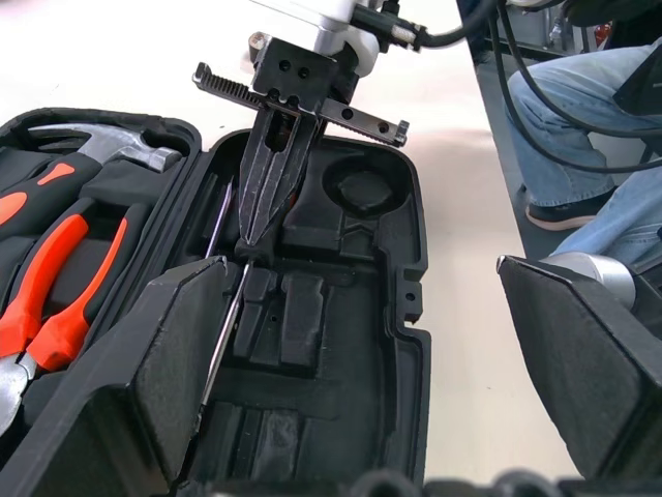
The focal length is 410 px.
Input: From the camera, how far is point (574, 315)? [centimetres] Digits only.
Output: 7.3
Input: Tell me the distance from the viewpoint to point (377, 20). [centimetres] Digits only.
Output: 17.7
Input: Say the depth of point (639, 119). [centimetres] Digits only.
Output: 83.5
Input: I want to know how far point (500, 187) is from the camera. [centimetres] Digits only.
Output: 30.1
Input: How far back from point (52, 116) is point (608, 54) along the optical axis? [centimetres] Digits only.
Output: 54.8
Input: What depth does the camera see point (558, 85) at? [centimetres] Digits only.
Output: 84.9
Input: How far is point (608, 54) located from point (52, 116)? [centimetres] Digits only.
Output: 99.6
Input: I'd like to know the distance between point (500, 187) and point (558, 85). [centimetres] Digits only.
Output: 71.8
